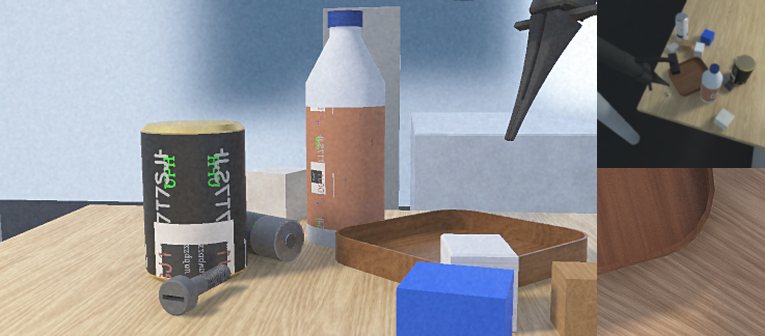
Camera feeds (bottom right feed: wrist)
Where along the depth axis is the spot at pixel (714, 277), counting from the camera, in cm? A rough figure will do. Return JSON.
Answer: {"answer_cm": 21}
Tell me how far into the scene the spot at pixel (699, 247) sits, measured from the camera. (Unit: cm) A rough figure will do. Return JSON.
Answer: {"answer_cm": 21}
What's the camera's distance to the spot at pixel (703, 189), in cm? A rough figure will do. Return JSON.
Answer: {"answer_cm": 21}
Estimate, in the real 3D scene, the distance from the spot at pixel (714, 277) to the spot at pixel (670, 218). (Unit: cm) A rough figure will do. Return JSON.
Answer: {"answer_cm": 3}
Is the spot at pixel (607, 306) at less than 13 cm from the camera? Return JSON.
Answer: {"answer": false}
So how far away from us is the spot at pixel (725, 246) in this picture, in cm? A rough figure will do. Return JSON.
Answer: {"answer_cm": 21}
